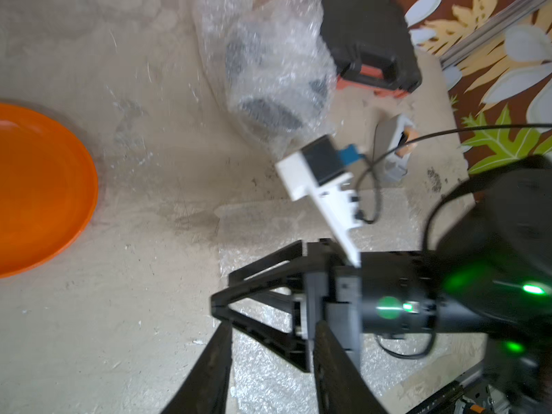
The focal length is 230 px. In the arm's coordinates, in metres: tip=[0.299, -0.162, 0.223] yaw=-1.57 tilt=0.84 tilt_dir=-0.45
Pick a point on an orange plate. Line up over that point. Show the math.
Orange plate: pixel (11, 190)
Going straight down, the gripper lands at: (223, 307)
Error right in the picture ≈ -0.177 m
Error up in the picture ≈ 0.092 m
Picture right, in the arm's axes = (cos(yaw), sin(yaw)) = (cos(-1.57), sin(-1.57)) = (0.001, -1.000)
Picture up, in the arm's axes = (-sin(yaw), cos(yaw)) = (1.000, 0.001)
Move = error right × picture right + error up × picture up = -0.177 × (0.001, -1.000) + 0.092 × (1.000, 0.001) = (0.092, 0.177) m
New position = tip + move = (0.299, -0.162) + (0.092, 0.177) = (0.391, 0.015) m
Distance to move = √(0.092² + 0.177²) = 0.199 m
Lined up before moving (within 0.02 m)? 0.199 ≥ 0.02, so no
